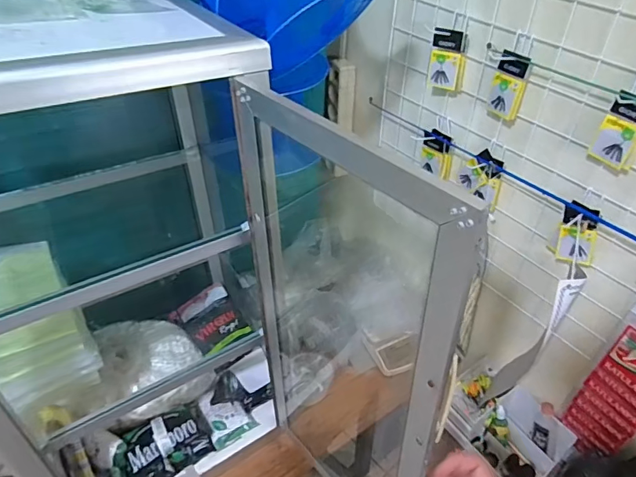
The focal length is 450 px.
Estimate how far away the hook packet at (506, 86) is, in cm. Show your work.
Edge pixels: (517, 53), (499, 118)
Physical size ~ 10.2 cm
Size in the image = sqrt((517 - 499)**2 + (118 - 53)**2) = 67 px
Depth = focal length * physical size / size in the image = 450 * 10.2 / 67 = 68.5 cm
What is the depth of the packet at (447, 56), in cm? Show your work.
Edge pixels: (453, 29), (444, 92)
Physical size ~ 10.4 cm
Size in the image = sqrt((453 - 444)**2 + (92 - 29)**2) = 64 px
Depth = focal length * physical size / size in the image = 450 * 10.4 / 64 = 73.1 cm
